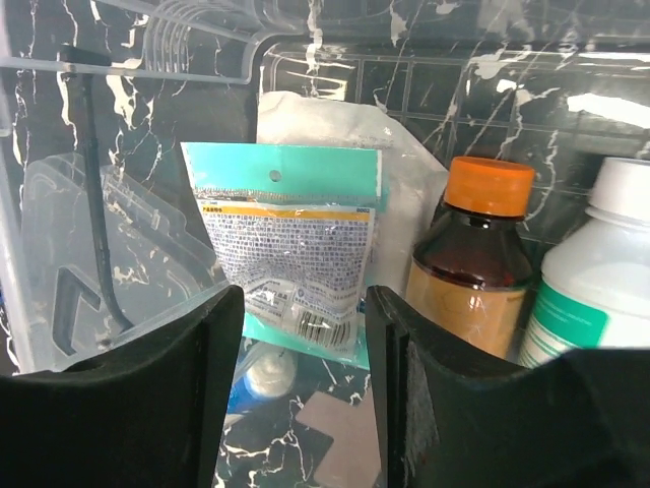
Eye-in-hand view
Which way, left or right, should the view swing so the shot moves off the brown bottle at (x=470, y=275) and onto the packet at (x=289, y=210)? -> left
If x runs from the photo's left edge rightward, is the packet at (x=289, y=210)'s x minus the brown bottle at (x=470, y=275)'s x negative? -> yes
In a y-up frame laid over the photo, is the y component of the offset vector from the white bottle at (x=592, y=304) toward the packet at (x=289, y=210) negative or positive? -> positive
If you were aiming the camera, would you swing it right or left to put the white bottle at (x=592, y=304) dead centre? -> right
